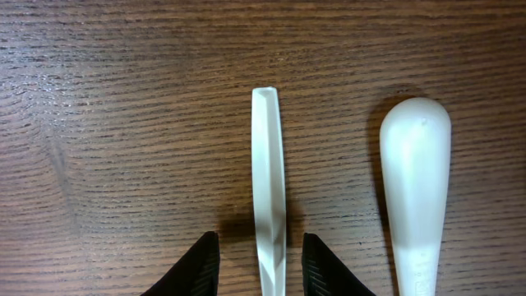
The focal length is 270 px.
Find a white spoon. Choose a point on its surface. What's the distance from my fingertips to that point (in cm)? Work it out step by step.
Where the fingertips would meet: pixel (260, 245), depth ≈ 9.5 cm
White spoon: pixel (269, 164), depth ≈ 9.0 cm
Forward = object depth - fingertip depth = 9.0 - 9.5 = -0.5 cm
Right of the fingertips ≈ 0.3 cm
Down from the fingertips ≈ -2.9 cm
Total distance = √(forward² + right² + down²) = √((-0.5)² + 0.3² + (-2.9)²) = 3.0 cm
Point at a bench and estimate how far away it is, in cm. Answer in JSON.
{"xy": [123, 123], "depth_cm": 8.7}
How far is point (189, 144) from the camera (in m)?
0.09
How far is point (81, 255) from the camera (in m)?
0.10
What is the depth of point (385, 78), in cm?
8.5
